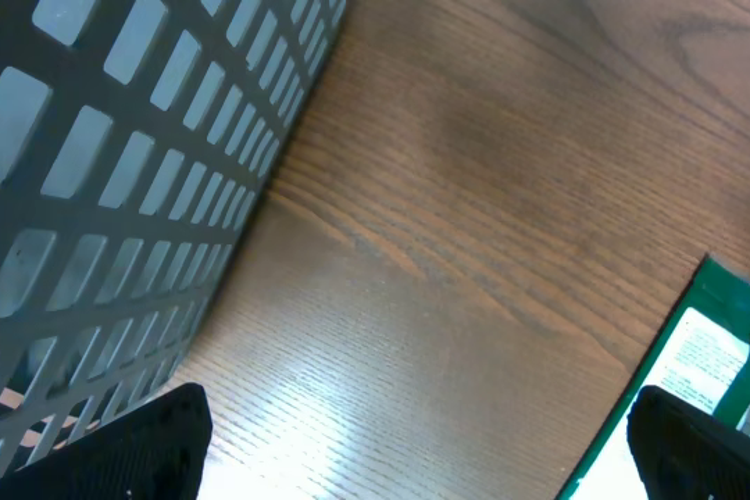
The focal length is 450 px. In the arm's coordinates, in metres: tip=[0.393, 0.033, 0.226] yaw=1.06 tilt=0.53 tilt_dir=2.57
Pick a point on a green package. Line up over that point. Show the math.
Green package: at (743, 356)
Where the gripper would land: (402, 321)
Offset right in the picture ≈ 0.246 m
Offset up in the picture ≈ -0.023 m
Picture right, in the arm's axes = (cos(yaw), sin(yaw)) = (cos(1.06), sin(1.06)) = (0.489, 0.872)
Picture up, in the arm's axes = (-sin(yaw), cos(yaw)) = (-0.872, 0.489)
Move = offset right * picture right + offset up * picture up = 0.246 * (0.489, 0.872) + (-0.023) * (-0.872, 0.489) = (0.140, 0.203) m
New position = tip + move = (0.393, 0.033) + (0.140, 0.203) = (0.533, 0.236) m
Length of the move = sqrt(0.140^2 + 0.203^2) = 0.247 m
Lined up to begin with (within 0.02 m)? 0.247 >= 0.02, so no
